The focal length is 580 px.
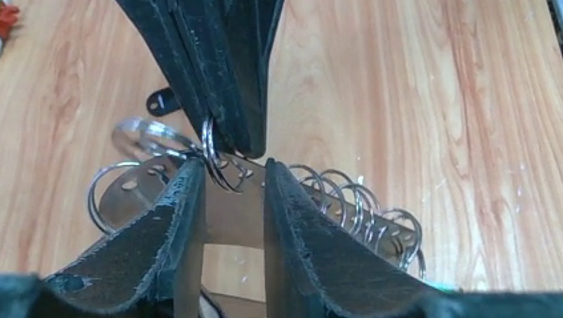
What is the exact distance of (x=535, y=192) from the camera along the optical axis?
358mm

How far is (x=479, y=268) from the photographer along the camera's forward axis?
34.4 cm

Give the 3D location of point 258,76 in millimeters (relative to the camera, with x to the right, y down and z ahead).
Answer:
(-6, -22, 155)

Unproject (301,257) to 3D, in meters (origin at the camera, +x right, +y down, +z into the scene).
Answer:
(0.003, 0.015, 0.089)

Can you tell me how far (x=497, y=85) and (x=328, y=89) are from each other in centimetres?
11.3

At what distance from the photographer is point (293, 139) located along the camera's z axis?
1.308ft

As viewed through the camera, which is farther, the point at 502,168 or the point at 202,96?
the point at 502,168

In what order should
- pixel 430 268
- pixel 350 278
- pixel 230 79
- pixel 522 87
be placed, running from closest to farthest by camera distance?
pixel 350 278 → pixel 230 79 → pixel 430 268 → pixel 522 87

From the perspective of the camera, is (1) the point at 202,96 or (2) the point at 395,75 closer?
(1) the point at 202,96

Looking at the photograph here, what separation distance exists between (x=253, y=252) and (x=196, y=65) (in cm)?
24.3

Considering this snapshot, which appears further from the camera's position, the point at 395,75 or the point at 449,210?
the point at 395,75

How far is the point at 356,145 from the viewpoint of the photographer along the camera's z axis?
389 mm

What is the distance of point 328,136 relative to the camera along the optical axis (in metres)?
0.395

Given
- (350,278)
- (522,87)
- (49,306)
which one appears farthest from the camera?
(522,87)

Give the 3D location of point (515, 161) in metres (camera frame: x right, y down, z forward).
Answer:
(0.144, 0.001, 0.368)

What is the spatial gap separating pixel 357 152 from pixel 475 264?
9.8cm

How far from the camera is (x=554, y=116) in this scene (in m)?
0.377

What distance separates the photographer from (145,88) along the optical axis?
1.436 feet

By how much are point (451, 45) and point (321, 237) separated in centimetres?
34.7

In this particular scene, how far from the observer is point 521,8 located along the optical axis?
0.417m

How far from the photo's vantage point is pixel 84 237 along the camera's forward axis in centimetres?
39.0

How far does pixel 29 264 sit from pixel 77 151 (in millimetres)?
87

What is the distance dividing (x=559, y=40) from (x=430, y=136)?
0.124 metres
